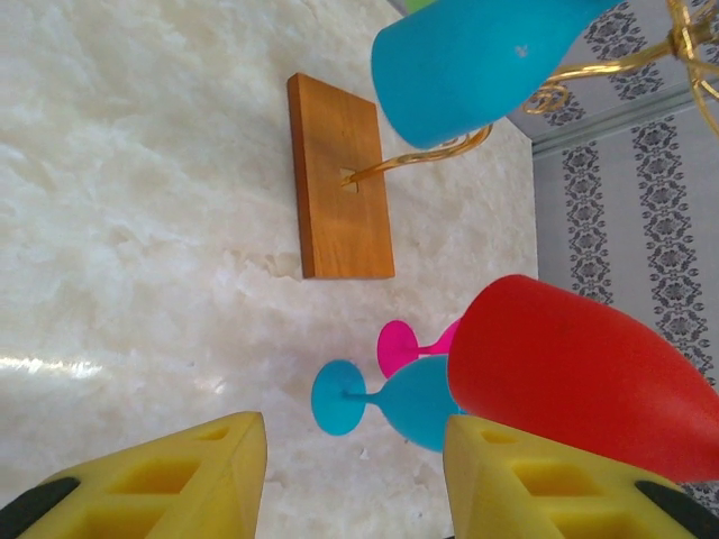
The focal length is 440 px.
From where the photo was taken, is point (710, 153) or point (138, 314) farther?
point (710, 153)

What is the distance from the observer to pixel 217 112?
398 millimetres

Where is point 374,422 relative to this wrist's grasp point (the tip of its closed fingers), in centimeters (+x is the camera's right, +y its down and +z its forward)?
(2.4, 12.8, 38.7)

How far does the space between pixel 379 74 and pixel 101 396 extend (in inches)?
11.03

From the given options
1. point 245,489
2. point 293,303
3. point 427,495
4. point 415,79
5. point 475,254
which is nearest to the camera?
point 245,489

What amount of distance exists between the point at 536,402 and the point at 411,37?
8.16 inches

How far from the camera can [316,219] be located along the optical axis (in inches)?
17.19

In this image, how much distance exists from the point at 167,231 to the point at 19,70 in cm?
14.1

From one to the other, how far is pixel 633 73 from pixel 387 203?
592mm

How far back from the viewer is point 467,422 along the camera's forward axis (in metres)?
0.084

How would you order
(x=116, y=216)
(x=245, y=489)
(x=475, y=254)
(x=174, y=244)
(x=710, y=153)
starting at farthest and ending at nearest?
(x=710, y=153), (x=475, y=254), (x=174, y=244), (x=116, y=216), (x=245, y=489)

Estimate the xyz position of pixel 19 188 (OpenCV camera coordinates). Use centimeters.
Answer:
(-21.6, -5.5, 28.4)

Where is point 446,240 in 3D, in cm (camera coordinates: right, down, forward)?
(13.6, -4.7, 63.7)

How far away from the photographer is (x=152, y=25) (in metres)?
0.366

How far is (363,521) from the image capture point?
1.467ft

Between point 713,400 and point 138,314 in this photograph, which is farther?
point 138,314

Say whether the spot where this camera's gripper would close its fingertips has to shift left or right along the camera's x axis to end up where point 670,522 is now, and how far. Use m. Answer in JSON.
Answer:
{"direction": "right", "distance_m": 0.039}

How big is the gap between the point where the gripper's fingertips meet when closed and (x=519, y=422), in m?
0.118

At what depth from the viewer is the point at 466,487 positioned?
7.7 cm

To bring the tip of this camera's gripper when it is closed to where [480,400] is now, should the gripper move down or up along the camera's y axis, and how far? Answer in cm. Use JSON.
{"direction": "down", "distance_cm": 2.2}

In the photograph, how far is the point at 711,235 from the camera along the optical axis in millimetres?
729

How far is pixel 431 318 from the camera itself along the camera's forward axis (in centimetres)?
58.4

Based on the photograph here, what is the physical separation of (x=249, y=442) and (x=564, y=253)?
3.069 feet

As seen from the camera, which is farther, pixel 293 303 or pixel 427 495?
pixel 427 495

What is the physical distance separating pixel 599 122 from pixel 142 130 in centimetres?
87.8

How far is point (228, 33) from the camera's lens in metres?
0.419

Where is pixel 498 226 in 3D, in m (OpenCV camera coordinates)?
(0.252, -0.081, 0.760)
